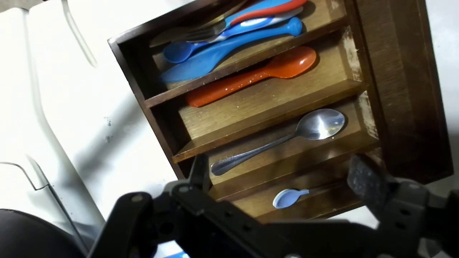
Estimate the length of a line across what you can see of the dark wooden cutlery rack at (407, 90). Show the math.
Physical size ≈ 31.9 cm
Edges: (151, 126), (437, 80)
Size in the image = √((437 − 151)² + (126 − 80)²) = 290 px
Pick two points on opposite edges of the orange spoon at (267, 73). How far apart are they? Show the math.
Physical size ≈ 16.0 cm
Edges: (190, 106), (316, 53)
Size in the image = √((316 − 190)² + (106 − 53)²) = 137 px
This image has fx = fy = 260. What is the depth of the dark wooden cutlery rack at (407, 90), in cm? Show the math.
Distance from the camera = focal length × physical size ÷ size in the image = 260 × 31.9 ÷ 290 = 28.6 cm
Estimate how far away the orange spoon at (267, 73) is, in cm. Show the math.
Distance from the camera = focal length × physical size ÷ size in the image = 260 × 16.0 ÷ 137 = 30.4 cm
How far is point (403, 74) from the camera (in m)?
0.31
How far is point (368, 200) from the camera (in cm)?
14.0
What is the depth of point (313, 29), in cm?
27.1
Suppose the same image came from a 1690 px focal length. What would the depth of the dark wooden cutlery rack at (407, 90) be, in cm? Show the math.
Distance from the camera = focal length × physical size ÷ size in the image = 1690 × 31.9 ÷ 290 = 185.9 cm
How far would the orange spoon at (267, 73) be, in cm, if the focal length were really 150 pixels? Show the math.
Distance from the camera = focal length × physical size ÷ size in the image = 150 × 16.0 ÷ 137 = 17.5 cm
